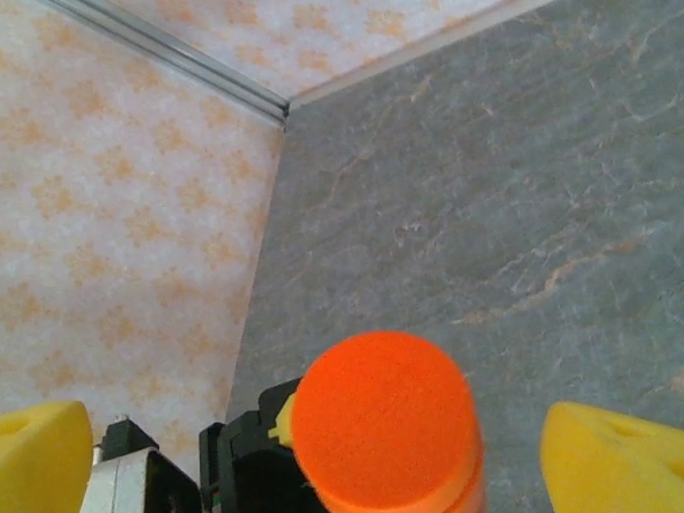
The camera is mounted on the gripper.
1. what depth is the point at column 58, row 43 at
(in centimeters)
It's about 66.7 cm away.
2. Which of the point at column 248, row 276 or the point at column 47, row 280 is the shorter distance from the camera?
Looks like the point at column 47, row 280.
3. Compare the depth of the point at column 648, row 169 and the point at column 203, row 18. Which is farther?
The more distant is the point at column 203, row 18.
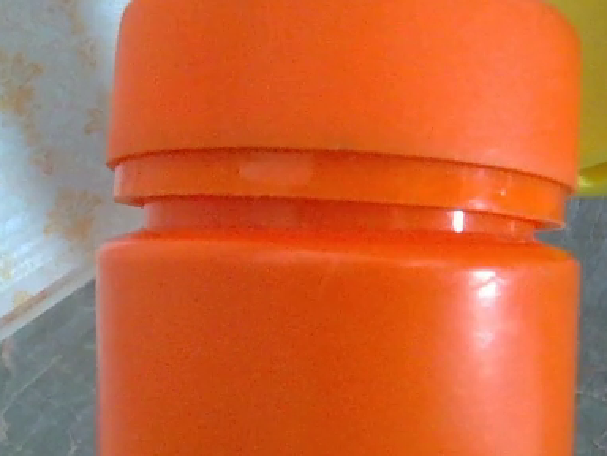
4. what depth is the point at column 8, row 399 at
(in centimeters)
It's about 44.1 cm away.
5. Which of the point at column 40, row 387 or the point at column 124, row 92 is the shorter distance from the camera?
Looks like the point at column 124, row 92.
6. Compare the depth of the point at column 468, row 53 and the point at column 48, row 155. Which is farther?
The more distant is the point at column 48, row 155.
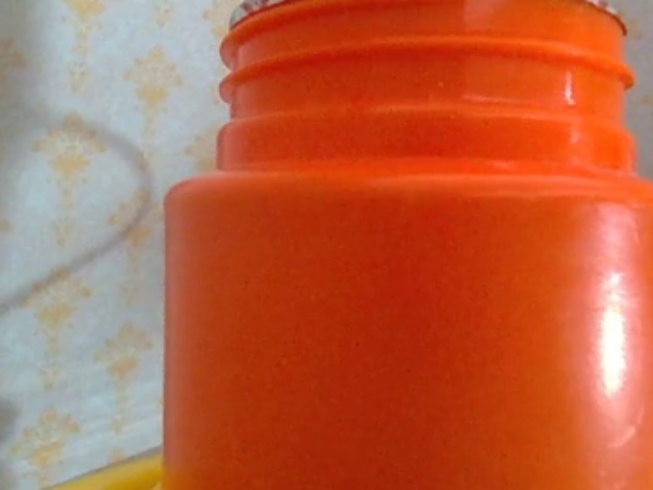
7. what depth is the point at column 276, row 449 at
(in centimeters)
It's about 5.4 cm away.
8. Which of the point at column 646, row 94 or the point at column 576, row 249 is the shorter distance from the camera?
Looks like the point at column 576, row 249.
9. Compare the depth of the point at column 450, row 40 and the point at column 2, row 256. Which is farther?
The more distant is the point at column 2, row 256.
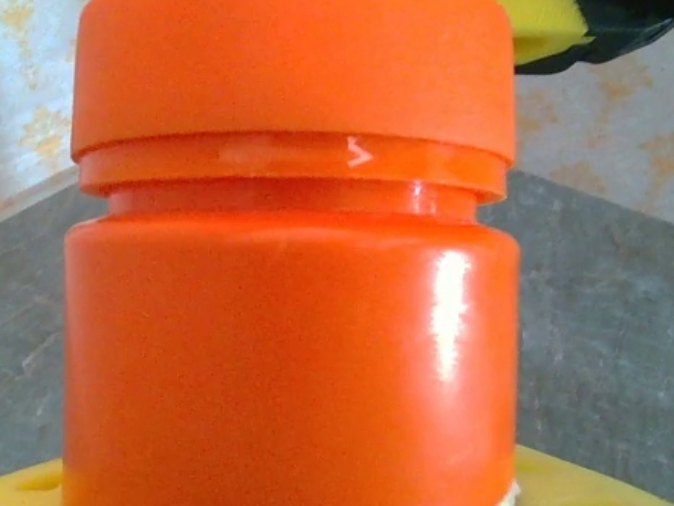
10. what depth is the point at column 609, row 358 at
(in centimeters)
It's about 44.7 cm away.
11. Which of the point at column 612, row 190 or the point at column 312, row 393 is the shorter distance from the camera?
Looks like the point at column 312, row 393.
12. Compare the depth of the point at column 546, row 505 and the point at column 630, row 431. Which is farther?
The more distant is the point at column 630, row 431.
